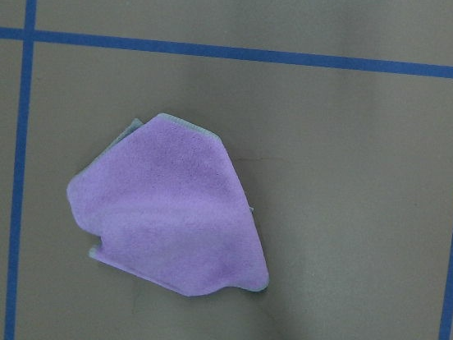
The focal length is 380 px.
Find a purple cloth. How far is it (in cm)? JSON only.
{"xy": [171, 214], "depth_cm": 28.5}
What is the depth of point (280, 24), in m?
0.334
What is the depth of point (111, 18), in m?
0.342
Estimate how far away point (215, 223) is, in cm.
29.5
